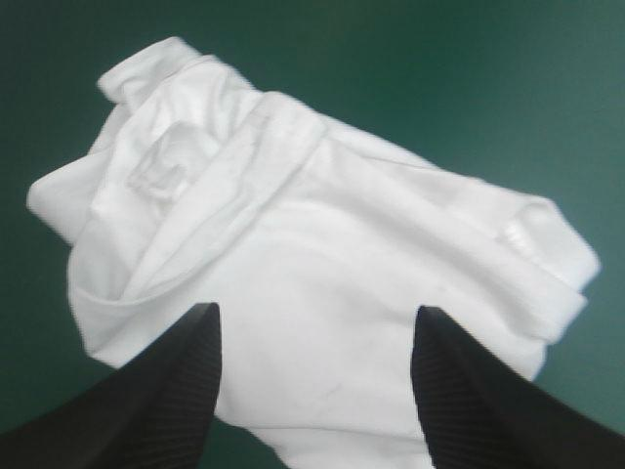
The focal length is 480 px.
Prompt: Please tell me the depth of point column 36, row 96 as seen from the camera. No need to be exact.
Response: 35 cm

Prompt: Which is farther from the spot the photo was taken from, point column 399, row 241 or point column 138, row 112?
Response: point column 138, row 112

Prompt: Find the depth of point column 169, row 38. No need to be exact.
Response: 32 cm

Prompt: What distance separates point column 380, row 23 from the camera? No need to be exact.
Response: 28 cm

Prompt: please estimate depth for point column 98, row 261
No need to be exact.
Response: 27 cm

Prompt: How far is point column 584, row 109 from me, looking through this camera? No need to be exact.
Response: 24 cm

